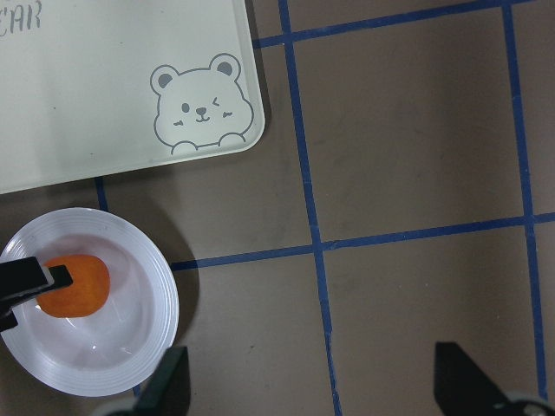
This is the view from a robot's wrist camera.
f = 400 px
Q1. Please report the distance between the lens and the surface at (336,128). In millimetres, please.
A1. Approximately 453 mm

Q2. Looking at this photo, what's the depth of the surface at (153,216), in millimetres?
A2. Approximately 479 mm

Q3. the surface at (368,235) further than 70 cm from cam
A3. No

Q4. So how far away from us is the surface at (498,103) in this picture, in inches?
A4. Approximately 17.3 in

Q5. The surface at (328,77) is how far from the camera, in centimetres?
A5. Approximately 44.8 cm

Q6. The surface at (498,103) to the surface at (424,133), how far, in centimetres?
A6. Approximately 8.4 cm

